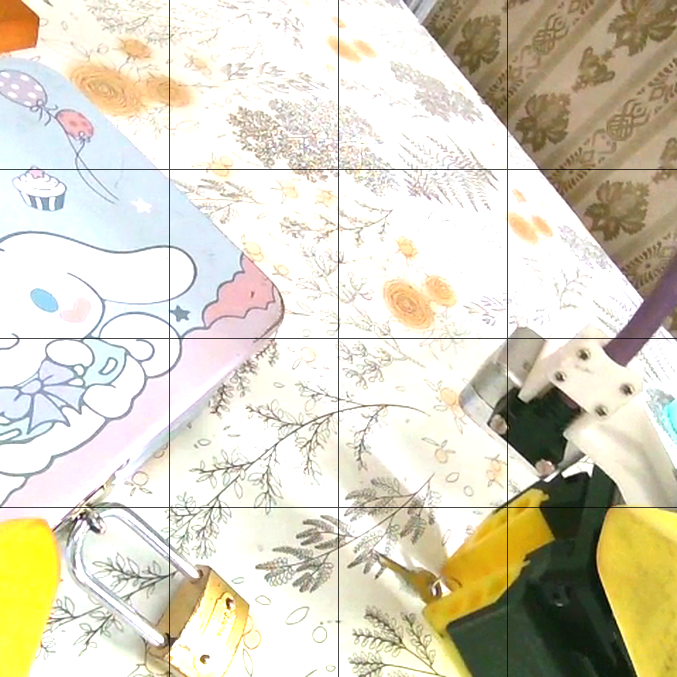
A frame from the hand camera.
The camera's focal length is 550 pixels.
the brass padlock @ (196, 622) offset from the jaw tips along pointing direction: 4.4 cm.
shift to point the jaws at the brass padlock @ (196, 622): Left 3.9 cm and down 8.0 cm.
